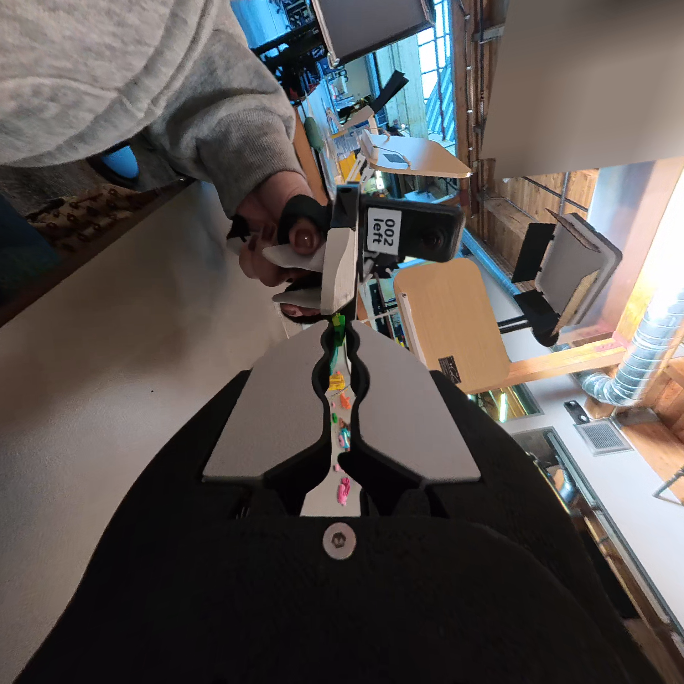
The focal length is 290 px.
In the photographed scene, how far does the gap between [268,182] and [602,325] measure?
152.04 inches

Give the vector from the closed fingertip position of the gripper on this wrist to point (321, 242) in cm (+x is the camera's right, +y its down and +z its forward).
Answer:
(-1.2, -5.4, 3.5)

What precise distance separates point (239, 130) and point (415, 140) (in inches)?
32.87

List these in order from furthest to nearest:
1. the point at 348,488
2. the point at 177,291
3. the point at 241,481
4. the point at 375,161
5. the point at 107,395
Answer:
the point at 375,161
the point at 348,488
the point at 177,291
the point at 107,395
the point at 241,481

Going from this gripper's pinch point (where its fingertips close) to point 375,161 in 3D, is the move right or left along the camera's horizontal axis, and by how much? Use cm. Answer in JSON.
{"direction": "right", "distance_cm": 7.6}

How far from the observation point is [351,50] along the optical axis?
826 millimetres

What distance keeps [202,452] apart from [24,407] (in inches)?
3.37

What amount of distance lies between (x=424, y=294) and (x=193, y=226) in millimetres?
609

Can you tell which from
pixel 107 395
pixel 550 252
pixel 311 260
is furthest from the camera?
pixel 550 252

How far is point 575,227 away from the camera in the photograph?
758 mm

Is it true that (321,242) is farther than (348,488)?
No

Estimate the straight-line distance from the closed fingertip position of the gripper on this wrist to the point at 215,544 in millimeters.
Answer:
107

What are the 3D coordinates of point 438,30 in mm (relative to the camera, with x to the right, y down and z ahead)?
(1662, -5365, 4948)

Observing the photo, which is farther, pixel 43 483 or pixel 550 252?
pixel 550 252

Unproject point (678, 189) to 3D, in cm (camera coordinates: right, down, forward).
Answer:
(225.2, -102.1, 191.9)

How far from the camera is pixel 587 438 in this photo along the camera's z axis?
137.23 inches

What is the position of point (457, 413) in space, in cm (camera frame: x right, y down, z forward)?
(3.2, 2.0, 8.0)

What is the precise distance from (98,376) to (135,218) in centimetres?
11.0

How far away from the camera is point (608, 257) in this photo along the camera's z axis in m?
0.678

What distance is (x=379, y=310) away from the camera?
3010 millimetres

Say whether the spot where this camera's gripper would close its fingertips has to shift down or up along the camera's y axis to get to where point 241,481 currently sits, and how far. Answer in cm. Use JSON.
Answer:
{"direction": "down", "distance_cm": 3.9}

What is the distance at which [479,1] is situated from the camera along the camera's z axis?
4.165m

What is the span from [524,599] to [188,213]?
0.274 m

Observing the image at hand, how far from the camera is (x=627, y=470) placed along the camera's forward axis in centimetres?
314.8

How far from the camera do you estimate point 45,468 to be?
0.338 feet

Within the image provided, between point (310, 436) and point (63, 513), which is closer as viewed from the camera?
point (310, 436)

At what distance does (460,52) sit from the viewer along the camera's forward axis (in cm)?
464.4
